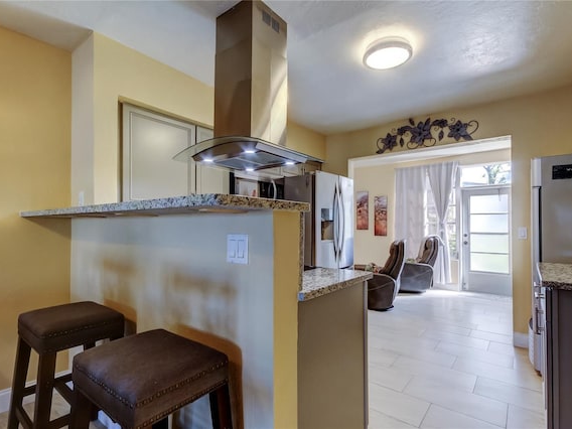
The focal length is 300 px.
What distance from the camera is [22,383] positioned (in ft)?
5.13

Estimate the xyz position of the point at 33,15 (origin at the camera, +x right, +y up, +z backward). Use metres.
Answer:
(-1.61, 1.27, -1.96)

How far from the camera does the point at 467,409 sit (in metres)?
1.88

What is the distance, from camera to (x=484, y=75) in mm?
2598

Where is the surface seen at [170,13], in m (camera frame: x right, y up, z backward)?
(-0.74, 1.29, -1.94)

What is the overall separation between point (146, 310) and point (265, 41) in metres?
1.77

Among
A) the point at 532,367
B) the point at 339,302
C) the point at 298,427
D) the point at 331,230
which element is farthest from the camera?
the point at 331,230

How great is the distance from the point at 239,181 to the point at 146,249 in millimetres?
1812

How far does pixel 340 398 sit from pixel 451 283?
192 inches

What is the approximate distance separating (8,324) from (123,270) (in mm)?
1116

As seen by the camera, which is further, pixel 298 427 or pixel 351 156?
pixel 351 156

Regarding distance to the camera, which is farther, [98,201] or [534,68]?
[534,68]

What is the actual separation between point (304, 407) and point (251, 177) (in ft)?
8.53

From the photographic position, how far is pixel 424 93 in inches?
117

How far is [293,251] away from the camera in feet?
3.57

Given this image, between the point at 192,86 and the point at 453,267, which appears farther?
the point at 453,267

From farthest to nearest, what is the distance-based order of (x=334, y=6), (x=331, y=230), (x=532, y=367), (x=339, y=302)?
(x=331, y=230) → (x=532, y=367) → (x=334, y=6) → (x=339, y=302)

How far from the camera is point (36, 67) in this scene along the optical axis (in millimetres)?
2180

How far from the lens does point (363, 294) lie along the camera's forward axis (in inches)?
62.1

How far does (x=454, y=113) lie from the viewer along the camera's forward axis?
3.39 metres

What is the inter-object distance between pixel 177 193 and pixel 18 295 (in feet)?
4.15

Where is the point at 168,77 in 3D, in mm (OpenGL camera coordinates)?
(-1001, 1179, -2578)

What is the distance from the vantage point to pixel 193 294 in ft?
4.27
